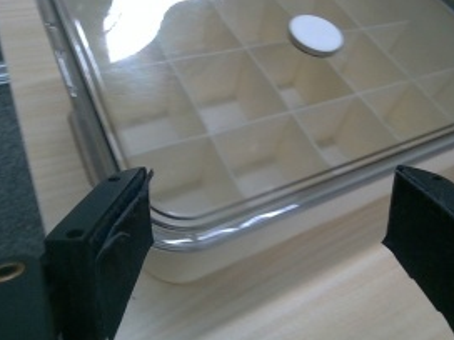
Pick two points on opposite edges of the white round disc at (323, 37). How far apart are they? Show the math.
Real span ~ 3.4 cm
Endpoints: (290, 27), (342, 44)
Apparent span = sqrt((342 - 290)**2 + (44 - 27)**2) = 55 px
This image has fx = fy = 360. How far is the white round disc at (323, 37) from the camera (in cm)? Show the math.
Depth = focal length * real span / apparent span = 360 * 3.4 / 55 = 22.3 cm
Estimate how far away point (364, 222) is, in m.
0.252
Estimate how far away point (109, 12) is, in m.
0.234
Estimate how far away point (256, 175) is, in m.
0.252
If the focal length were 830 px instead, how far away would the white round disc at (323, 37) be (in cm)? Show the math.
Depth = focal length * real span / apparent span = 830 * 3.4 / 55 = 51.3 cm
